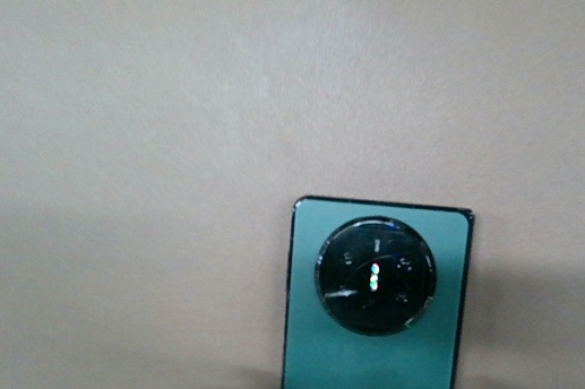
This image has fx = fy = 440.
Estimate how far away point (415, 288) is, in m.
0.164
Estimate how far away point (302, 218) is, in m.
0.171
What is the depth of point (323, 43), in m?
0.176
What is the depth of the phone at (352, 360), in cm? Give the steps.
True size: about 6.8 cm
Edge pixels: (284, 355), (454, 369)
Size in pixels = sqrt((454 - 284)^2 + (369 - 355)^2) = 171 px
Depth = focal length * true size / size in pixels = 440 * 6.8 / 171 = 17.5 cm
